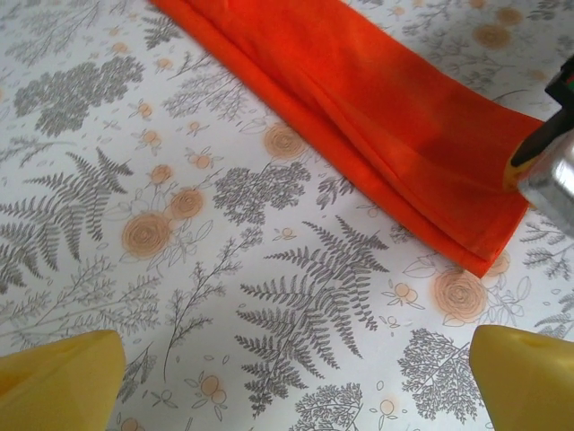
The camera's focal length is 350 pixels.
Q1. Could you tell me how far apart the surface at (34, 408) and the orange strip near (376, 117) really are? Use centimeters.
A1. 31.3 centimeters.

Q2. Could you tell me how far apart the surface at (440, 356) and the surface at (200, 277) really are? Use centimeters.
A2. 18.6 centimeters.

Q3. Could you tell me how far apart the surface at (244, 114) and the surface at (314, 153) really are? Use centimeters.
A3. 8.1 centimeters.

Q4. Could you tell me how far apart the surface at (101, 411) and the surface at (240, 272) really are? Use centimeters.
A4. 18.8 centimeters.

Q5. what is distance of the surface at (240, 272) to the camera
Use centimeters.
A5. 27.4 centimeters.

Q6. How much distance separates the camera from the orange strip near (376, 117)? Use centimeters.
A6. 32.1 centimeters.

Q7. Looking at this photo, what's the depth of the surface at (34, 408)? Use centimeters.
A7. 6.5 centimeters.

Q8. which of the surface at (440, 356) and the surface at (314, 153) does the camera see from farther away
A8. The surface at (314, 153).

